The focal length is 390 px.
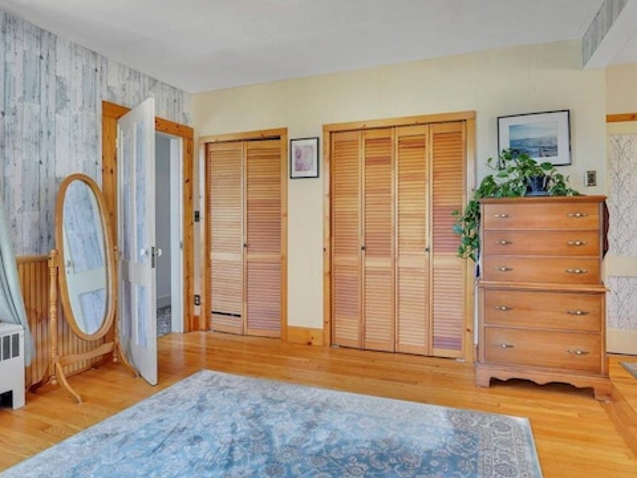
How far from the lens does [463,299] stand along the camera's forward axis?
3166mm

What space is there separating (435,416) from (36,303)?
8.96ft

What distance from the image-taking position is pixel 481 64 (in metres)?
3.04

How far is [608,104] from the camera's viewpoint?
3.13 m

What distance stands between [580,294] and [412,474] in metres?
1.60

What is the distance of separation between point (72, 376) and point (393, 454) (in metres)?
2.43

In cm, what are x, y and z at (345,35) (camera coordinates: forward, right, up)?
(278, 20, 147)

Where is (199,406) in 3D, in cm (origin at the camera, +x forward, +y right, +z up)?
(244, -72, -102)

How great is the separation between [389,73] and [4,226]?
2.97 metres

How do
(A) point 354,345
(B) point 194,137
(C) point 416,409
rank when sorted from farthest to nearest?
1. (B) point 194,137
2. (A) point 354,345
3. (C) point 416,409

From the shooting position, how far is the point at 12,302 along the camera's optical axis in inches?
98.9

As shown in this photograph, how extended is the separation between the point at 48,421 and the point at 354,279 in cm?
233

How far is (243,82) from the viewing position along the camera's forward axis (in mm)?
3839

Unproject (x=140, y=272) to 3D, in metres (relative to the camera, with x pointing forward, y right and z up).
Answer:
(2.91, -1.29, -0.24)

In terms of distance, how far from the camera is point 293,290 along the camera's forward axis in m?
3.77

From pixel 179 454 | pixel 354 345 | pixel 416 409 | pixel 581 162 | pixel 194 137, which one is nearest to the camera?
pixel 179 454

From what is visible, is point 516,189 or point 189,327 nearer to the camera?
point 516,189

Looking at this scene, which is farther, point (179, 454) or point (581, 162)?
point (581, 162)

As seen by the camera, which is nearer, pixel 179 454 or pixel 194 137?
pixel 179 454

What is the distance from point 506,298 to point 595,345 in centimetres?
59

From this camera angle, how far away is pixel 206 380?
2853mm

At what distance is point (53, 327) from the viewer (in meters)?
2.68

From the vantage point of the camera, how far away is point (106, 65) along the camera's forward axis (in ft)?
10.7
